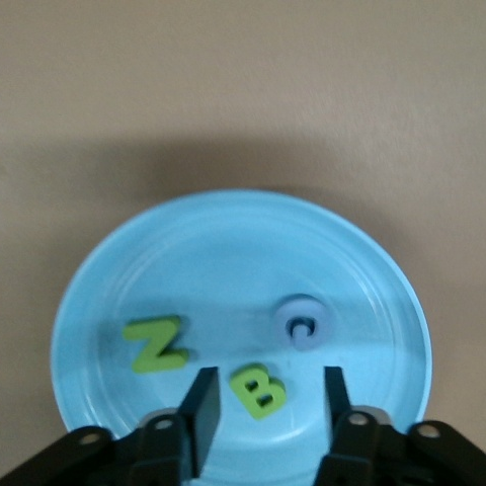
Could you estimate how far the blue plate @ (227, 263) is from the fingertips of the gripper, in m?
The blue plate @ (227, 263) is 0.074 m away.

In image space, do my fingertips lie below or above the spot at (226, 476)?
The fingertips appear above the spot at (226, 476) in the picture.

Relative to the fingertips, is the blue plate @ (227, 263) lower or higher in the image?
In the image, the blue plate @ (227, 263) appears higher than the fingertips.

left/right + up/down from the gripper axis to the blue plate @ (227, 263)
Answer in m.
You'd move 0.026 m to the left and 0.043 m up.

